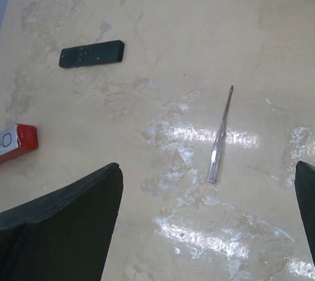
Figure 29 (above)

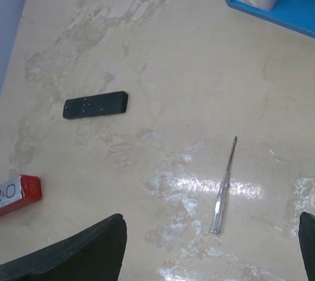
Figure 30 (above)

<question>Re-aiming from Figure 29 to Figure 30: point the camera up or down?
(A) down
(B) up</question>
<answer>(B)</answer>
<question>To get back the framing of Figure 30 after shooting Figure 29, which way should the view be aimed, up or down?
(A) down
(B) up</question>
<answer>(B)</answer>
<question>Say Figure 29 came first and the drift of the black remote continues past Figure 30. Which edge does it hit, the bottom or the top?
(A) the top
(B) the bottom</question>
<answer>(B)</answer>
